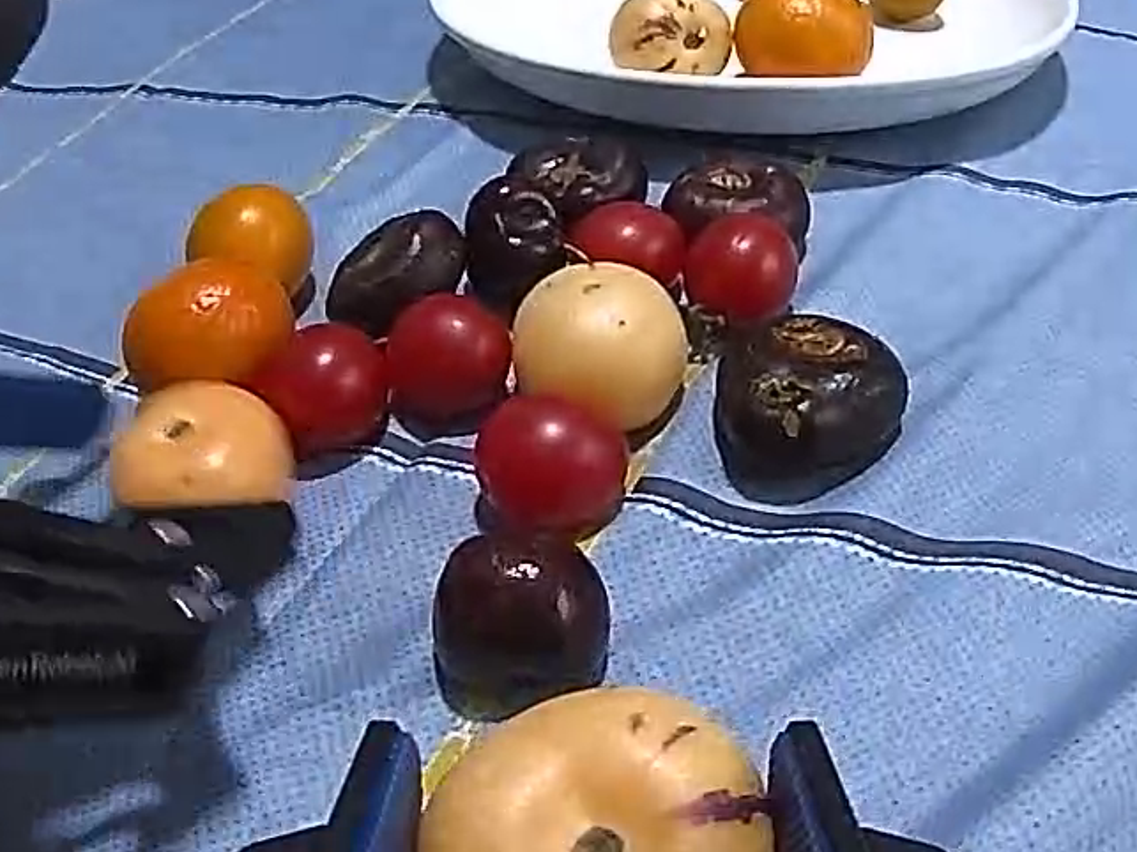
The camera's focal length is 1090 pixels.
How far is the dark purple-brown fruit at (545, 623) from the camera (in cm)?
19.9
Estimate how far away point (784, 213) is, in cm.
28.7
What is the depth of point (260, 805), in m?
0.186
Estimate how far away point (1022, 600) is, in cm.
20.7
